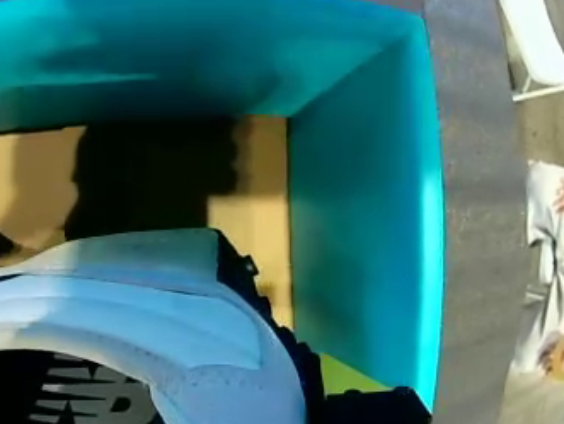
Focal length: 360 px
point (343, 194) depth estimate: 16.2 centimetres
point (184, 326) depth value: 8.3 centimetres
nearer to lens (point (249, 60) / point (108, 176)): point (249, 60)
point (452, 104) depth estimate: 28.3 centimetres
nearer to lens (point (322, 269) / point (224, 22)): point (224, 22)
